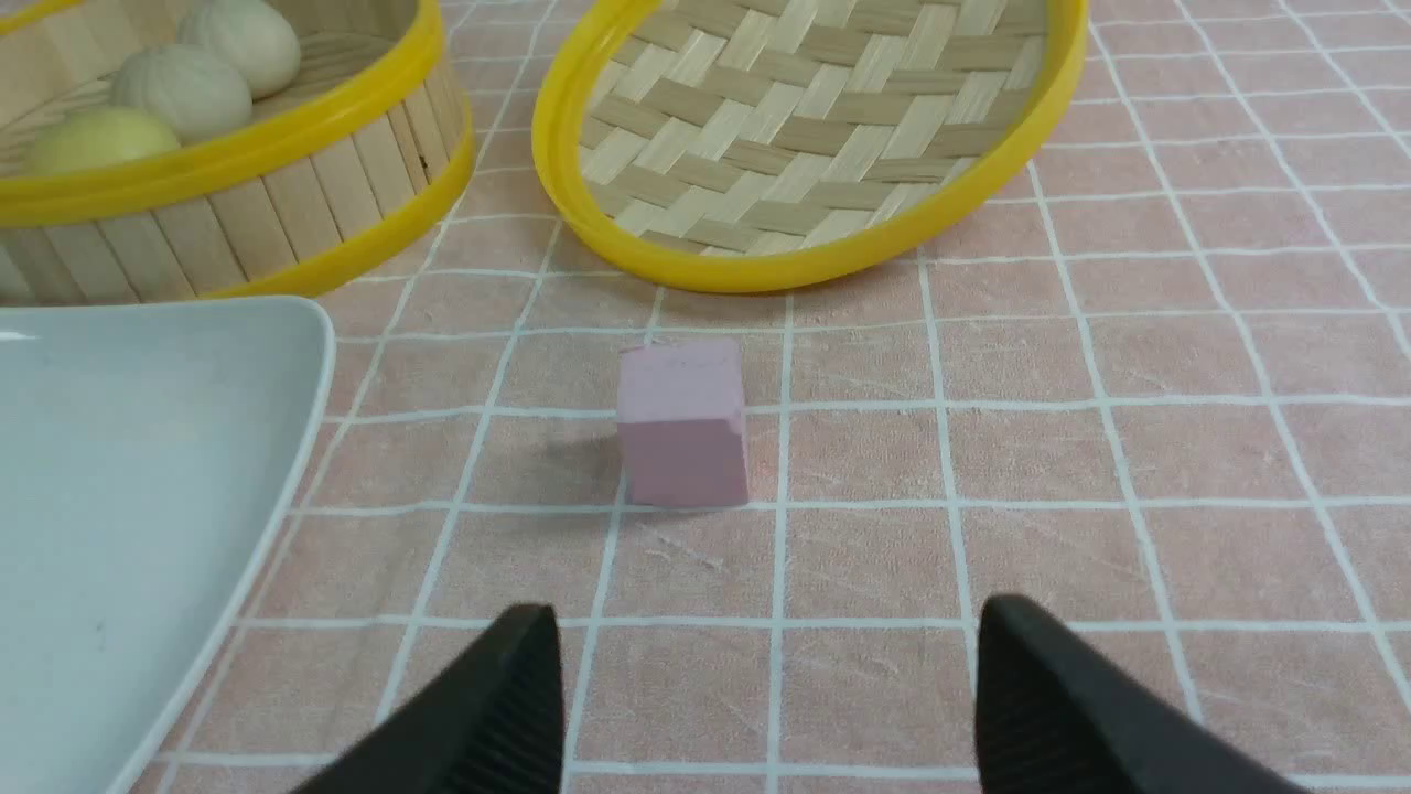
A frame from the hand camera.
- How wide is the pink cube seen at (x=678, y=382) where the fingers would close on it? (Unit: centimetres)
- 3.3 centimetres
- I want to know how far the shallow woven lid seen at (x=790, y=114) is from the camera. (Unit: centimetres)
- 41.5 centimetres
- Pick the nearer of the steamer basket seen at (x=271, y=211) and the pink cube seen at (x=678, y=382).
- the pink cube
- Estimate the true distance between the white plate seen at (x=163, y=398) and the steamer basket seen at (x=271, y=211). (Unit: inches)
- 3.0 inches
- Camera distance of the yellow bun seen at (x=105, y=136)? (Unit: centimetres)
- 36.0 centimetres
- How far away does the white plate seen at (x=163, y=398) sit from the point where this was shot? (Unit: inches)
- 13.3 inches
